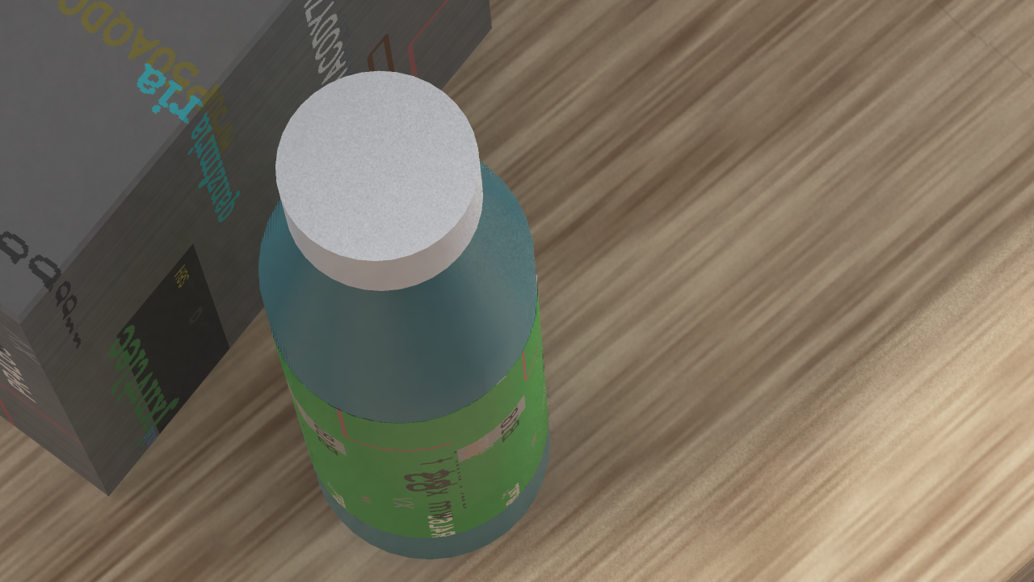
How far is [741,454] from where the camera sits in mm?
638

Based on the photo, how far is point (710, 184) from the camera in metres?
0.656

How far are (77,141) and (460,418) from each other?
76mm

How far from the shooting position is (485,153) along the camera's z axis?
2.165 feet

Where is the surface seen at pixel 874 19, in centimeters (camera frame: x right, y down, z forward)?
(6.9, -5.2, 66.7)

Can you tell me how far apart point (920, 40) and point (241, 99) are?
155 mm

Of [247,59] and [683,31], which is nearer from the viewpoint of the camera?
[247,59]

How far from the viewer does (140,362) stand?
609mm

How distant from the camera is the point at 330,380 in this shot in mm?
543

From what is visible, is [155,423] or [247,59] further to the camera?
[155,423]

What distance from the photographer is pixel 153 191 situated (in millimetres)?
563

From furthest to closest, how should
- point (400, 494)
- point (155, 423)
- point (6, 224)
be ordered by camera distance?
point (155, 423)
point (400, 494)
point (6, 224)

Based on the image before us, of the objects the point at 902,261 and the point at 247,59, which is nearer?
the point at 247,59

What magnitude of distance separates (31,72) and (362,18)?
6.6 cm

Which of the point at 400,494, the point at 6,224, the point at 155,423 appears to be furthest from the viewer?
the point at 155,423

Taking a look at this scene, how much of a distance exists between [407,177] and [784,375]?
15.4 cm

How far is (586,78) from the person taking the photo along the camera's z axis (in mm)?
665

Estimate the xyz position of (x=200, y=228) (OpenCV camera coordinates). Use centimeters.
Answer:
(-5.4, -1.1, 59.3)

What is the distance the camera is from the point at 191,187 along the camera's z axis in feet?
1.892

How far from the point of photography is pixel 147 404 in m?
0.626

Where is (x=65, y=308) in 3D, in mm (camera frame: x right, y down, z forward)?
(-73, 3, 560)

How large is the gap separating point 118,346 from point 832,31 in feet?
0.523

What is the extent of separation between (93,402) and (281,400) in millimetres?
54
